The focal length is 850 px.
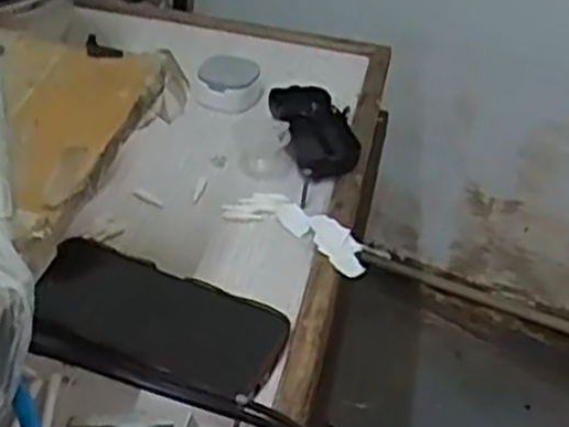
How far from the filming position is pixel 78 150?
0.404m

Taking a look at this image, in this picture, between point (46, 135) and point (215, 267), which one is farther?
point (215, 267)

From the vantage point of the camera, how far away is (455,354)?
166.9cm

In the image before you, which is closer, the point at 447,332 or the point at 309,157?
the point at 309,157

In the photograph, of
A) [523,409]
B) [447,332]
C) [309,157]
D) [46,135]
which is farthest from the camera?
[447,332]

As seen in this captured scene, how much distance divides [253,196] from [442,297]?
1136 millimetres

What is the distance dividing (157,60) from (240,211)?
190mm

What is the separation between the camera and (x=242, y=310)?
54.5 cm

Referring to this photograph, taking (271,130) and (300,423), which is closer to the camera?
(300,423)

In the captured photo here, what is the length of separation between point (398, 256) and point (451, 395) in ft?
1.046

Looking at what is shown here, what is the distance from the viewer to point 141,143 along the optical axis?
26.83 inches

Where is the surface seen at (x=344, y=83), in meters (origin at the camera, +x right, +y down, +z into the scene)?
(0.063, -0.137, 0.909)

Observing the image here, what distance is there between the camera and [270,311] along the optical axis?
0.542 m

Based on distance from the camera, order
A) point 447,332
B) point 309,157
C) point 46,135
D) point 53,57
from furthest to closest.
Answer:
point 447,332 → point 309,157 → point 53,57 → point 46,135

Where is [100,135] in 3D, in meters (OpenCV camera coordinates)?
(-0.090, -0.038, 0.413)

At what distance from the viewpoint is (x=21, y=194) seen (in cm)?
37.8

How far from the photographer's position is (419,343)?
163.7 centimetres

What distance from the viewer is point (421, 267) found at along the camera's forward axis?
1.729 metres

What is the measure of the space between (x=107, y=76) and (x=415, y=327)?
53.13 inches

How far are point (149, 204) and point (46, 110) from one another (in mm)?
221

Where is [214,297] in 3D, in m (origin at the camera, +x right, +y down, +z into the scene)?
(-0.045, 0.054, 0.550)

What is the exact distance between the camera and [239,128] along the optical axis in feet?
2.367

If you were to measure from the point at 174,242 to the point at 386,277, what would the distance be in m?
1.221
